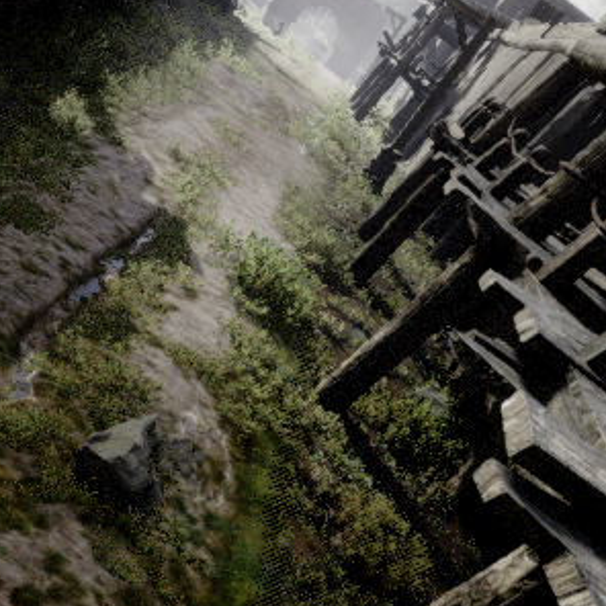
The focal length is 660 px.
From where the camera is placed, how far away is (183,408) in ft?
19.7

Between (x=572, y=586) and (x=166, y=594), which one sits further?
(x=166, y=594)

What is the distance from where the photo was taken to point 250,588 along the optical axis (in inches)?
195

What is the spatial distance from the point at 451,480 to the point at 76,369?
16.6 ft

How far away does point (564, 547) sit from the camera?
113 inches

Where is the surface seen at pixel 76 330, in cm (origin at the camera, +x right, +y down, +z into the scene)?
(-218, 27, 600)

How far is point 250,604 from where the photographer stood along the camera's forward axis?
481 centimetres

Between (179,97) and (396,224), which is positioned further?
(179,97)

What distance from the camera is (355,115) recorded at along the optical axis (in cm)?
2714

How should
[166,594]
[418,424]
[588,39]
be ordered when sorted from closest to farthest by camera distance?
[166,594] < [418,424] < [588,39]

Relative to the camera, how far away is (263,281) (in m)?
8.73

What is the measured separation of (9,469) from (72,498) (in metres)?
0.50

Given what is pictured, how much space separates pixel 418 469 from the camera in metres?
8.26

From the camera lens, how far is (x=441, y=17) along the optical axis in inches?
1016

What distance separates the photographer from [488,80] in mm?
23303

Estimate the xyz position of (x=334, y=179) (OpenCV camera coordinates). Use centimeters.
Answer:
(67, -308, 1728)

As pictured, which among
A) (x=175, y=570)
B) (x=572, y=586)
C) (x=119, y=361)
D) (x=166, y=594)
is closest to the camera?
(x=572, y=586)

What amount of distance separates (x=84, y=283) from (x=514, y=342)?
21.5 feet

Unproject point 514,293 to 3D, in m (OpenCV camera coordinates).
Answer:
(1.51, -0.04, 5.18)

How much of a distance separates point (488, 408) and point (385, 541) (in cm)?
229

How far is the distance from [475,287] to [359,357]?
59.8 inches

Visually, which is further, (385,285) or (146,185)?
(385,285)

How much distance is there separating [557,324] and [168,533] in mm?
3215
